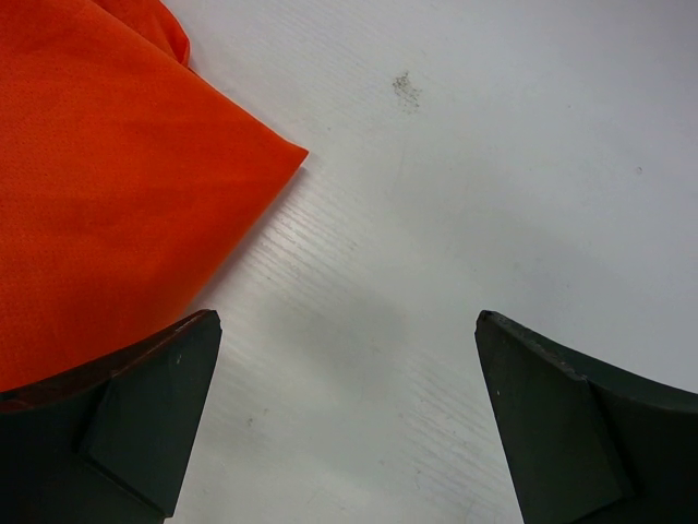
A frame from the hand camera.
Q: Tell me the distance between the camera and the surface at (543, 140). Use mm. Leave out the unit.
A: 231
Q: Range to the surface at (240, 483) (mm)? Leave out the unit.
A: 173
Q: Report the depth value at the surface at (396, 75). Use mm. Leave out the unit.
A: 223
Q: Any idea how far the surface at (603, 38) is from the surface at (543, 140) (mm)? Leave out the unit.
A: 84
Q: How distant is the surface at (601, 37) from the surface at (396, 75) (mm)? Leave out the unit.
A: 134
